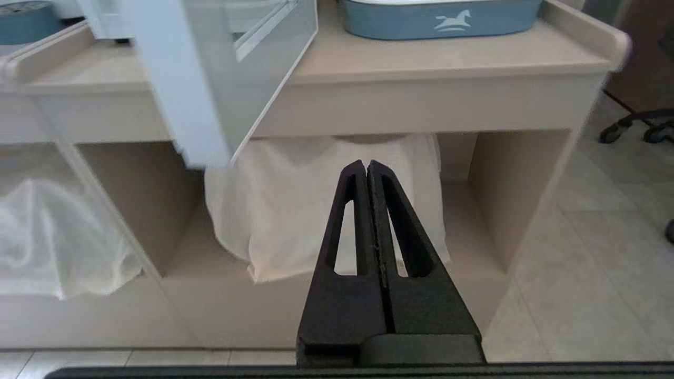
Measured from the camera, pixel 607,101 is 73.2 inches away.
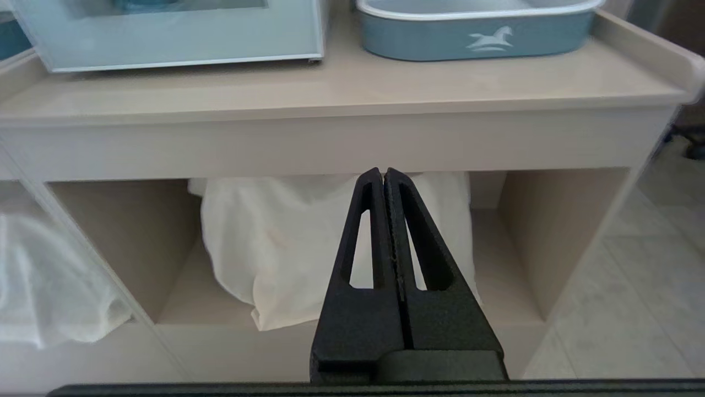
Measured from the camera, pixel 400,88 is 16.9 inches away.
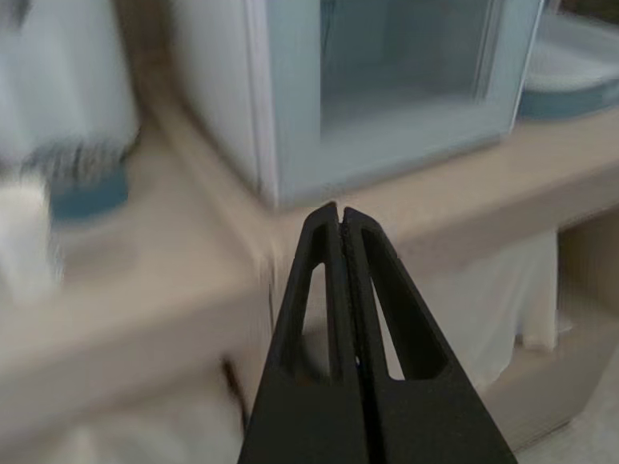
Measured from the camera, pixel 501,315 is 38.3 inches away.
